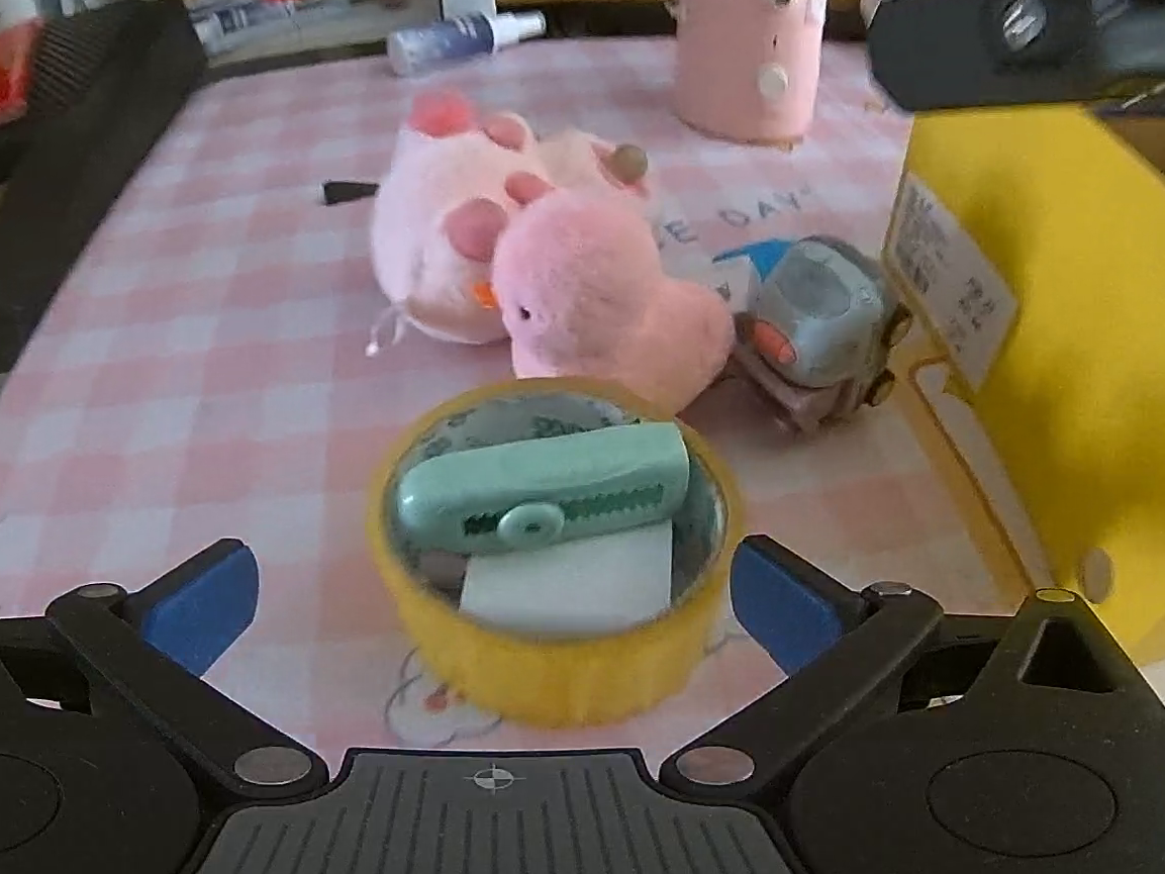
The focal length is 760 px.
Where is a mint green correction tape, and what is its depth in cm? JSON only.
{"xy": [543, 489], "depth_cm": 17.3}
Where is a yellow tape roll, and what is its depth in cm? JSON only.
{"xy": [556, 635], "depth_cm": 15.1}
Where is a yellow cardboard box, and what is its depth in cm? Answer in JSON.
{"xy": [1098, 352], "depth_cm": 16.6}
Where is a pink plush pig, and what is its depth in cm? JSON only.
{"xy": [543, 254], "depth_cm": 19.8}
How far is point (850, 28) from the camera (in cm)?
54.7
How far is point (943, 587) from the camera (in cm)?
19.0
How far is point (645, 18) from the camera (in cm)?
56.1
